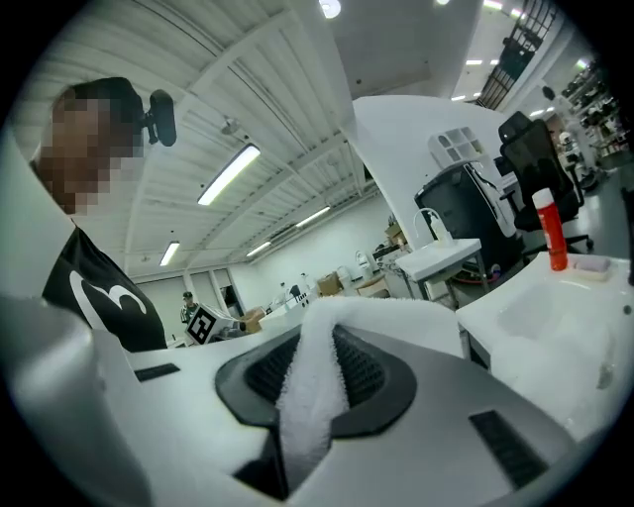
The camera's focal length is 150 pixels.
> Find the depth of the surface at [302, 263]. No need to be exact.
I'd say 5.50 m.
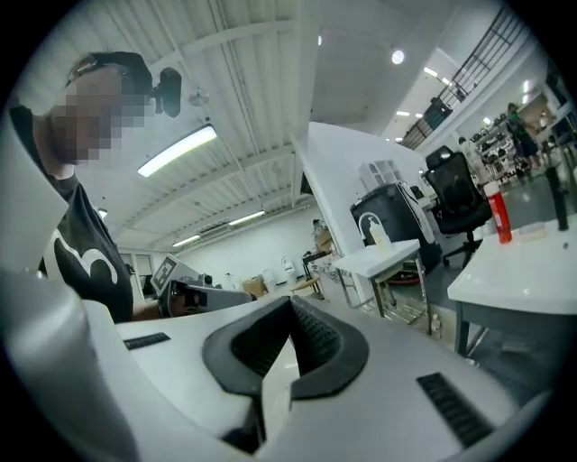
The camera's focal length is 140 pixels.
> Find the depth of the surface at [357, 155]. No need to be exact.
I'd say 2.82 m.
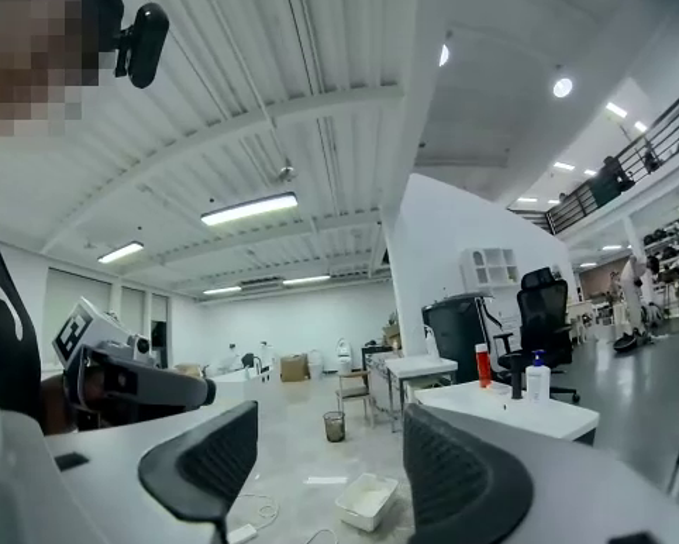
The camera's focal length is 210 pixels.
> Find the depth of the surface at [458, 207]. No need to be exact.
I'd say 3.78 m.
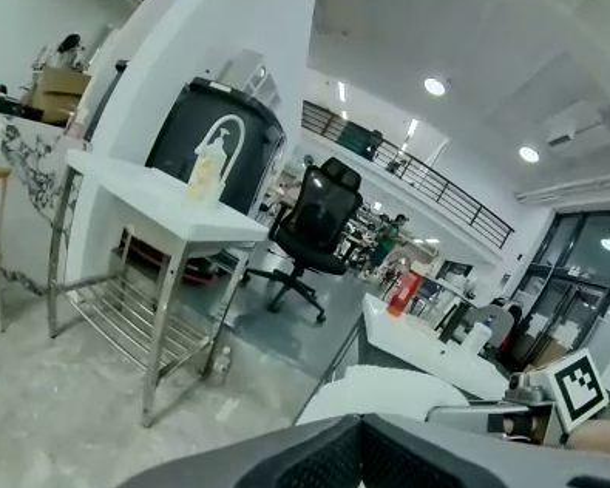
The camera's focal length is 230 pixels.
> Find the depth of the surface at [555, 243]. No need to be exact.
I'd say 4.05 m.
